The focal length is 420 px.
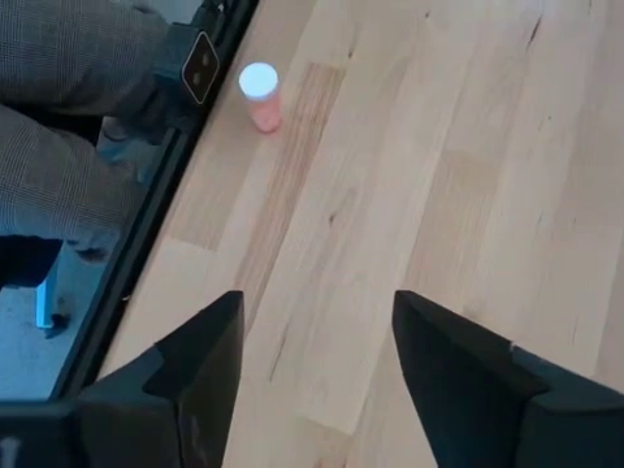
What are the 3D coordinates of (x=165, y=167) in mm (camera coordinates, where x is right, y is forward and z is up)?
(-122, 341, 55)

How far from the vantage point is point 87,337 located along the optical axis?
31.2cm

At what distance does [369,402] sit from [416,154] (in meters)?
0.19

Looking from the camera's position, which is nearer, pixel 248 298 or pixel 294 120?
pixel 248 298

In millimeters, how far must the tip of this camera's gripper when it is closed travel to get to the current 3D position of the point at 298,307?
209

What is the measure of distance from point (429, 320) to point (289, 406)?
23.9cm

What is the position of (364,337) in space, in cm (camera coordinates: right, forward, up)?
(3.8, 30.9, -7.5)

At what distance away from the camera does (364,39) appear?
14.20 inches

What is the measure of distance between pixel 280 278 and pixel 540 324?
0.19 meters

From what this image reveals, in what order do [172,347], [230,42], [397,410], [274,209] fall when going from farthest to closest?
[230,42] → [274,209] → [397,410] → [172,347]

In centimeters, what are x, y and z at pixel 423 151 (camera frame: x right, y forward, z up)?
(8.7, 33.7, 6.5)

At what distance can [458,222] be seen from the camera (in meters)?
0.32

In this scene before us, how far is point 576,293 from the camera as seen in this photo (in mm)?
311

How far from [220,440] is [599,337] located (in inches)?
12.39

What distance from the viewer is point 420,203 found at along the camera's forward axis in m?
0.33

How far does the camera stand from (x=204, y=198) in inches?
13.23

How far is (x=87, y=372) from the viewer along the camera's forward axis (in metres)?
0.31

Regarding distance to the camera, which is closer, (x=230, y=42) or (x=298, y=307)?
(x=298, y=307)

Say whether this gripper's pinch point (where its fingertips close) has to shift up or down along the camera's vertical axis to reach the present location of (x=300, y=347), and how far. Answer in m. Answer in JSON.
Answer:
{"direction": "down", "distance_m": 0.065}

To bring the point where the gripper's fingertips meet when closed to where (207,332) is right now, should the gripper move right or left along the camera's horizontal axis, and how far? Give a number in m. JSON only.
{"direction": "left", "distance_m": 0.023}

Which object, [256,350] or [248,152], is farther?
[248,152]

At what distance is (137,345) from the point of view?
0.31 m

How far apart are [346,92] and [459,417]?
1.018 ft

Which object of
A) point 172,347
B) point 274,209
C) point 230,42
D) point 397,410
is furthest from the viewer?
point 230,42

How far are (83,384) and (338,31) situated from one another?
0.35 meters

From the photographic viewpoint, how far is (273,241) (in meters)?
0.33

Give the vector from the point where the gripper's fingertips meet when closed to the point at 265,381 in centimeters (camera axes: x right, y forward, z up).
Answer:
(-3.8, 19.5, -8.9)
